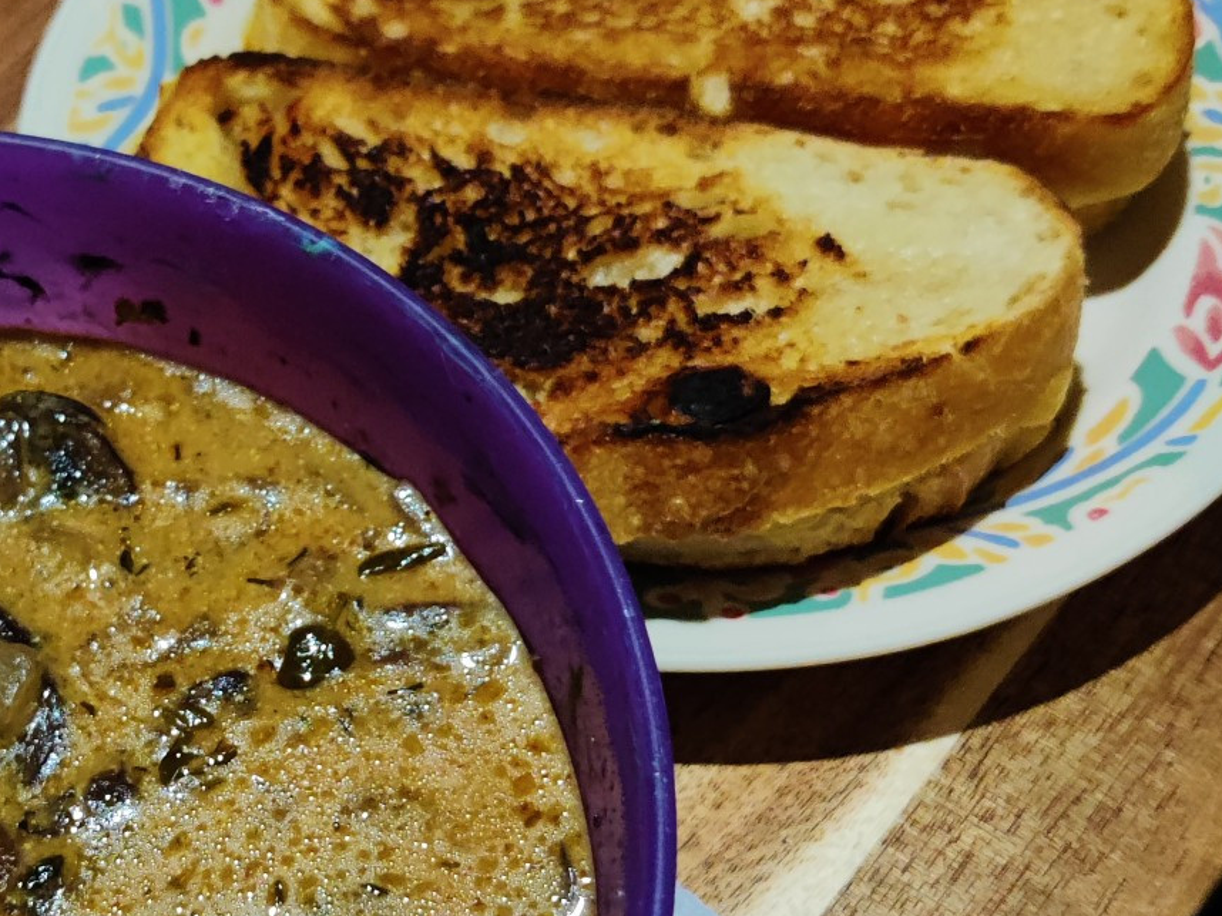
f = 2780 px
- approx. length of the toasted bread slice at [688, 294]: 0.135 meters.
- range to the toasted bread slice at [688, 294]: 0.398 meters.
